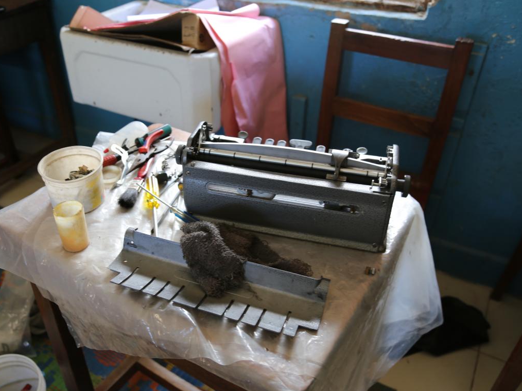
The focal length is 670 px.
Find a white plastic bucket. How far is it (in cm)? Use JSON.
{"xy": [75, 187], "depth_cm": 112.6}
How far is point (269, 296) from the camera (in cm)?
99.4
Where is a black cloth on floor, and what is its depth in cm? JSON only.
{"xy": [454, 329], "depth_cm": 167.2}
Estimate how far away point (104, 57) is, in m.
1.691
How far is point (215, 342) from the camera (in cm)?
95.6
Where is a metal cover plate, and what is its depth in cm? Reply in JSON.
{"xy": [240, 304], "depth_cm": 98.7}
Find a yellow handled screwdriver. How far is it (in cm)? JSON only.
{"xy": [153, 202], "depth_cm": 115.2}
